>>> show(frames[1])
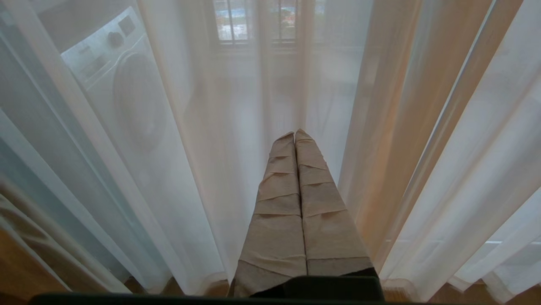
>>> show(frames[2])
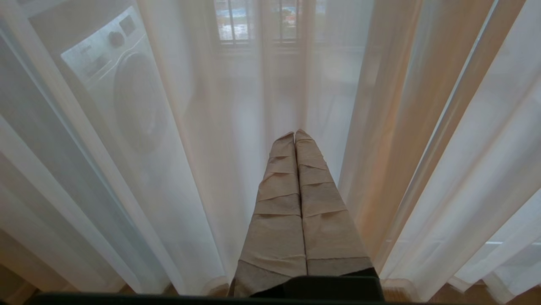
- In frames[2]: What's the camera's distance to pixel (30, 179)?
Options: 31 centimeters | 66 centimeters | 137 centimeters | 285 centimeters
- 66 centimeters
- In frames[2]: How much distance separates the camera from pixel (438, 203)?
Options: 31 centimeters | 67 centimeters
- 67 centimeters
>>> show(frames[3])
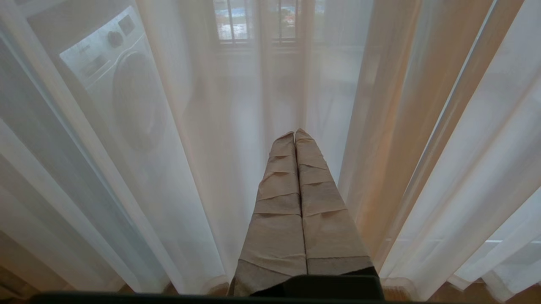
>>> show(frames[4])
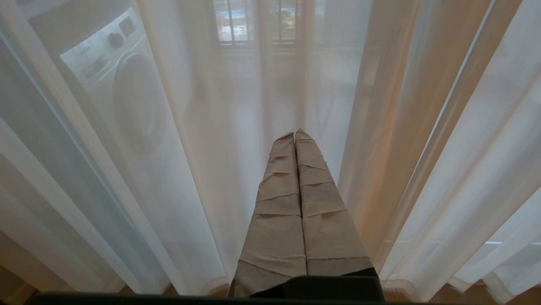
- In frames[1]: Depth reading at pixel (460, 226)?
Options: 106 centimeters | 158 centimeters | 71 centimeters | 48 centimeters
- 71 centimeters
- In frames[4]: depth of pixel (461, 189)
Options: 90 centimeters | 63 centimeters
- 63 centimeters
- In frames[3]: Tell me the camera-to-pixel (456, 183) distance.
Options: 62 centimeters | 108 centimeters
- 62 centimeters
